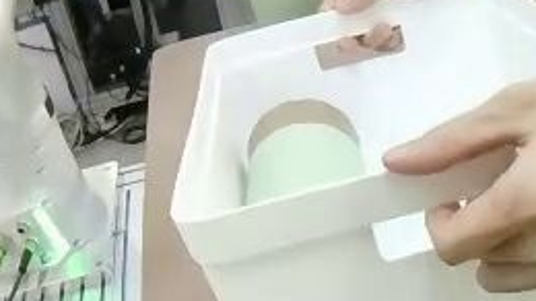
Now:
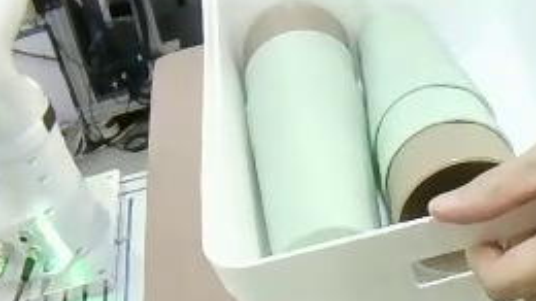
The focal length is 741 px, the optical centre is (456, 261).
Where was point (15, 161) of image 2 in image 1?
[14, 152]
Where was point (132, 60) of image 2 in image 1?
[130, 53]
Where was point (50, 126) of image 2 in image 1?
[51, 116]
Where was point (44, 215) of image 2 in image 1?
[41, 207]
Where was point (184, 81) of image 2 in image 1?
[181, 71]
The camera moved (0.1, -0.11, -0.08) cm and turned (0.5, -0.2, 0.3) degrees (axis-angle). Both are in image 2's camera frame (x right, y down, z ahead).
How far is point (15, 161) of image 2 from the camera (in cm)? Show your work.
Same point in image 1: (14, 152)
Lens distortion: too large to triangulate
Estimated depth ≈ 81.6 cm
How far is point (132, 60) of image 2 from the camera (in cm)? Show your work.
Same point in image 1: (130, 53)
Lens distortion: too large to triangulate
Estimated depth ≈ 260.6 cm
